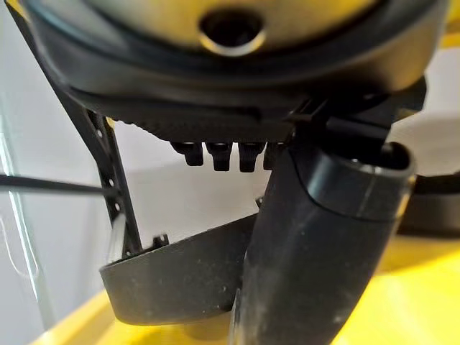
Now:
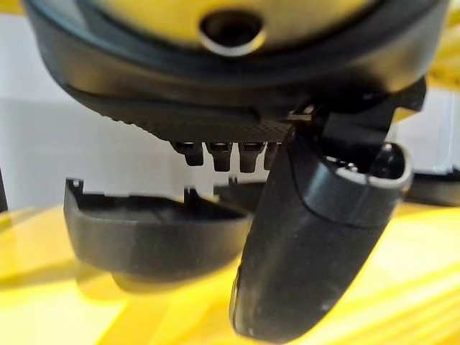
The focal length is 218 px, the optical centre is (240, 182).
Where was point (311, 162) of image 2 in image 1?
on the gripper
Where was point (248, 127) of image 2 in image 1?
on the gripper
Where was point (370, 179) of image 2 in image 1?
on the gripper
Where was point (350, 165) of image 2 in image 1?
on the gripper
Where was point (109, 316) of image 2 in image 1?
out of view
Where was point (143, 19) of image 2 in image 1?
on the gripper
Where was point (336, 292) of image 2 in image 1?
on the gripper
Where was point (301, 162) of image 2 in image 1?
on the gripper
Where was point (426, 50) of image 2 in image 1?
on the gripper
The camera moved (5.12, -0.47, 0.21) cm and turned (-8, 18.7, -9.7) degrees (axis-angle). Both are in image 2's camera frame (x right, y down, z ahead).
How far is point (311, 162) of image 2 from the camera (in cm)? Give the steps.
Same point in image 1: it moves with the camera, so can't triangulate
Depth ≈ 6.0 cm
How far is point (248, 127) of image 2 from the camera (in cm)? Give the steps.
Same point in image 1: it moves with the camera, so can't triangulate
Depth ≈ 7.3 cm
